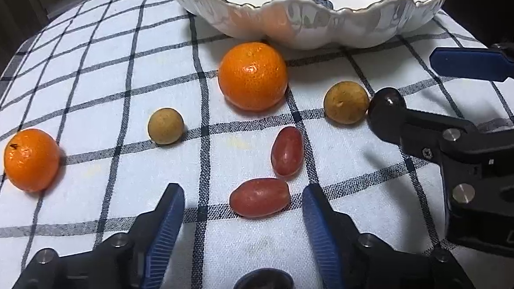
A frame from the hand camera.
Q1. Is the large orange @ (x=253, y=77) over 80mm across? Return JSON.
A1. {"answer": false}

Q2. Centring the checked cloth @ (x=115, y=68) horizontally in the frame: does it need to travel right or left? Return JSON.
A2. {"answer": "right"}

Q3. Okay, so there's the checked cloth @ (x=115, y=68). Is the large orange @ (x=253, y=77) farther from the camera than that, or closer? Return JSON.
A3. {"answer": "closer"}

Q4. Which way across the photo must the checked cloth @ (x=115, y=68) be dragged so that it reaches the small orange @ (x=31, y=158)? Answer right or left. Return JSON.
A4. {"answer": "left"}

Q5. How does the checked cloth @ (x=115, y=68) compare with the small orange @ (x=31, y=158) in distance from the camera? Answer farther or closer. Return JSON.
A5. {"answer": "farther"}

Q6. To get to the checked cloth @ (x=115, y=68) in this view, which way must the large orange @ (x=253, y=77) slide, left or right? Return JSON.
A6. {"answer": "left"}

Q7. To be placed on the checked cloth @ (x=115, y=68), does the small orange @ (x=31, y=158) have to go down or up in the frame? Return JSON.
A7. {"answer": "up"}

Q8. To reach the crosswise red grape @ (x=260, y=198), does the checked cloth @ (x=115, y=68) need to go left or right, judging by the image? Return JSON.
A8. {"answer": "right"}

